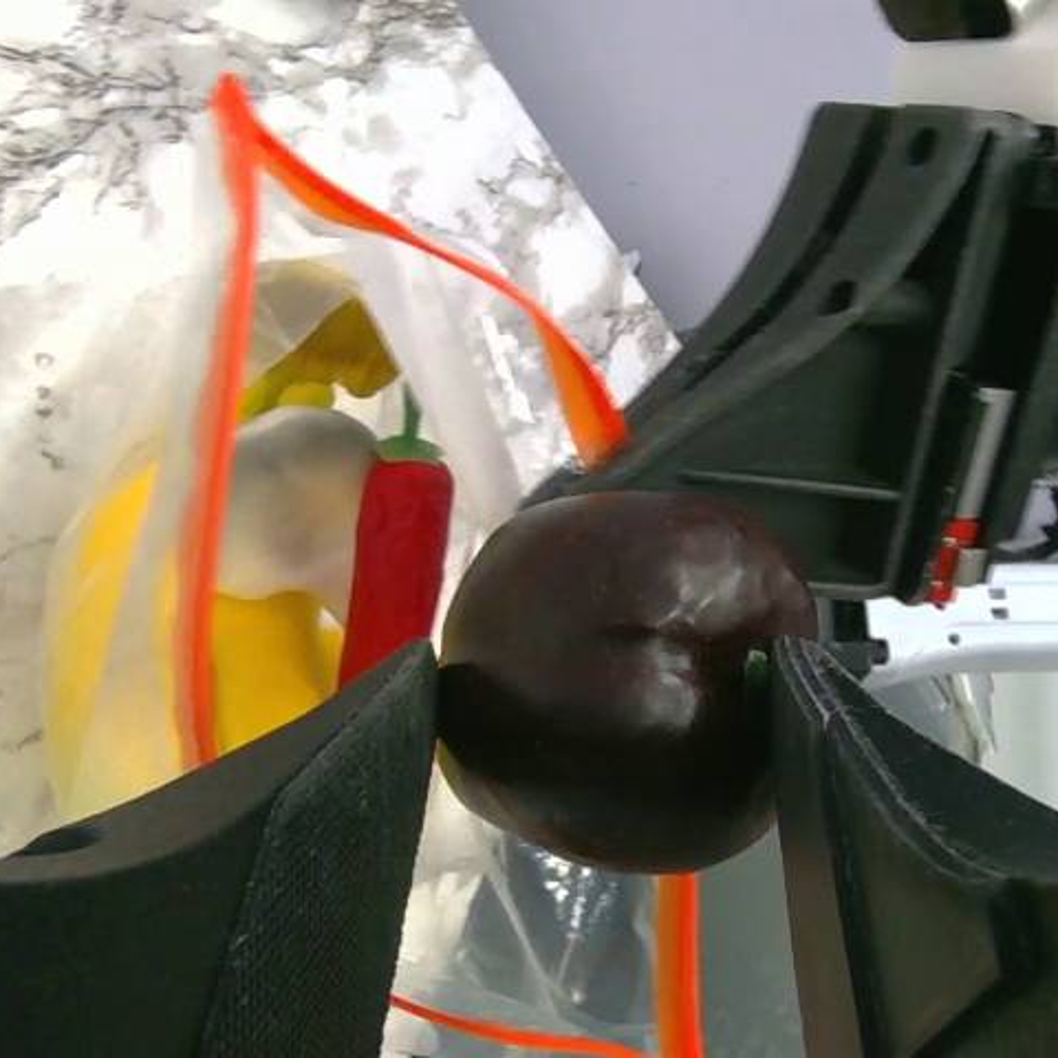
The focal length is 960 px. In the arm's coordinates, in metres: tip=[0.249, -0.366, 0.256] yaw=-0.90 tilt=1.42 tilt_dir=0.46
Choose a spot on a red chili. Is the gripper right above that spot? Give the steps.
Red chili: at (404, 519)
Spot straight below the gripper: (603, 659)
Error right in the image ≈ 0.027 m (measured in the arm's xy plane; from this camera angle, the point appears left of the landing spot)
Error up in the image ≈ 0.061 m
Image right, in the arm's axes = (cos(yaw), sin(yaw)) = (cos(-0.90), sin(-0.90)) = (0.622, -0.783)
Image up, in the arm's axes = (-sin(yaw), cos(yaw)) = (0.783, 0.622)
Move = error right * image right + error up * image up = 0.027 * (0.622, -0.783) + 0.061 * (0.783, 0.622) = (0.065, 0.017) m
Target = tip + move = (0.249, -0.366) + (0.065, 0.017) = (0.314, -0.349) m
Distance to move = sqrt(0.065^2 + 0.017^2) = 0.067 m
Lined up (within 0.02 m)? 0.067 >= 0.02, so no
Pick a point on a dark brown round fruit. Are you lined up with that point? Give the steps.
Dark brown round fruit: at (624, 596)
Spot straight below the gripper: (603, 659)
Error right in the image ≈ -0.013 m (measured in the arm's xy plane; from this camera angle, the point appears right of the landing spot)
Error up in the image ≈ 0.004 m
Image right, in the arm's axes = (cos(yaw), sin(yaw)) = (cos(-0.90), sin(-0.90)) = (0.622, -0.783)
Image up, in the arm's axes = (-sin(yaw), cos(yaw)) = (0.783, 0.622)
Move = error right * image right + error up * image up = -0.013 * (0.622, -0.783) + 0.004 * (0.783, 0.622) = (-0.005, 0.013) m
Target = tip + move = (0.249, -0.366) + (-0.005, 0.013) = (0.244, -0.353) m
Distance to move = sqrt((-0.005)^2 + 0.013^2) = 0.014 m
Lined up (within 0.02 m)? 0.014 < 0.02, so yes
